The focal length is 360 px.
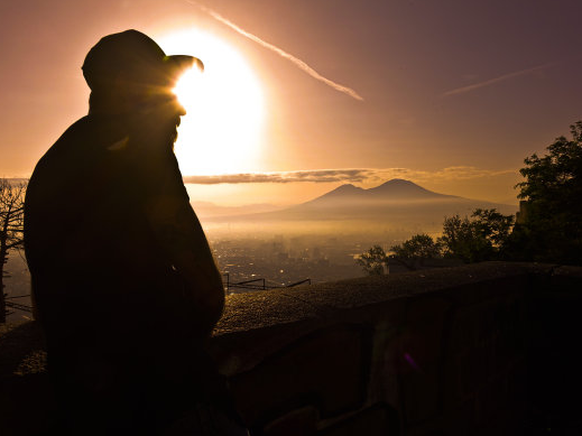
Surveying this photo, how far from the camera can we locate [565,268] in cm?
288

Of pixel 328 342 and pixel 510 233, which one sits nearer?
pixel 328 342

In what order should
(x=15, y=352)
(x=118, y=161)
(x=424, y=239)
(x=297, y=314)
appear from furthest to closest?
(x=424, y=239), (x=297, y=314), (x=15, y=352), (x=118, y=161)

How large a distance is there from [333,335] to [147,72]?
1392 mm

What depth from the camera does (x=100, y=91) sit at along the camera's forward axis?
1132 mm

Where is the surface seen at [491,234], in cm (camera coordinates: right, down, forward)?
(1573, 133, 2776)

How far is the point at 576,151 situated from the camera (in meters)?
25.8

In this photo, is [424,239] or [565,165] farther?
[424,239]

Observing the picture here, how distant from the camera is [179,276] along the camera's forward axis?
1.03 meters

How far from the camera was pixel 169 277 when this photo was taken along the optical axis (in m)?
1.01

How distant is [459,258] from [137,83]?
143 ft

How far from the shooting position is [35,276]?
3.23ft

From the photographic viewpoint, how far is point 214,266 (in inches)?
43.1

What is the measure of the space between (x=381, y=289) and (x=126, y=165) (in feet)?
5.35

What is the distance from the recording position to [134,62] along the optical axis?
3.69ft

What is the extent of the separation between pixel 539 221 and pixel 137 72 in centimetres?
3118

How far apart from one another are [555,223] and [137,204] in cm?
3011

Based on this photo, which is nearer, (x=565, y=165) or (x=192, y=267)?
(x=192, y=267)

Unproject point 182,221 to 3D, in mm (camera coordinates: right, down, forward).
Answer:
(-318, 10, 1040)

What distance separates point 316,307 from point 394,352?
22.9 inches

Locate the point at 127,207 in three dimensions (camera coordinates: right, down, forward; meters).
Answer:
(-0.46, -0.03, 0.99)

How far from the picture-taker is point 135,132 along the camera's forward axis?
105cm

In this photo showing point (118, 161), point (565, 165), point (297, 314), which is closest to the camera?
point (118, 161)
